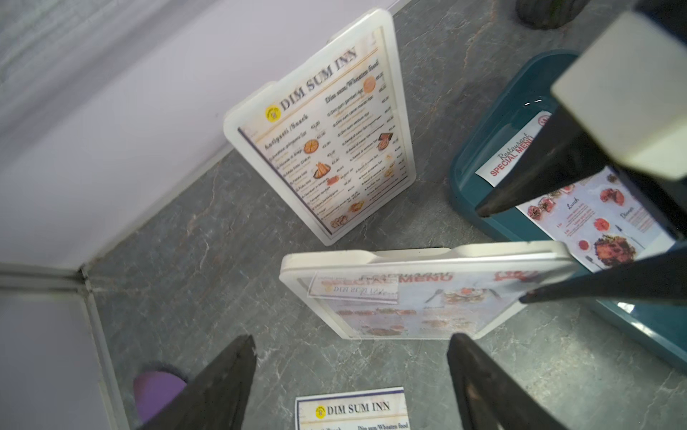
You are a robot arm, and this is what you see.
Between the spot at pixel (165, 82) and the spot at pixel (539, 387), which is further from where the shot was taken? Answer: The spot at pixel (165, 82)
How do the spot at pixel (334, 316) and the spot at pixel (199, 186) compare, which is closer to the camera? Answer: The spot at pixel (334, 316)
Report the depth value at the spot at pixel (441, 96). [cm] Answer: 41.1 centimetres
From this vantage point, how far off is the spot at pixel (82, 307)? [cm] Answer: 42.4 centimetres
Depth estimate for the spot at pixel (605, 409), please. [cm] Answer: 25.8 centimetres
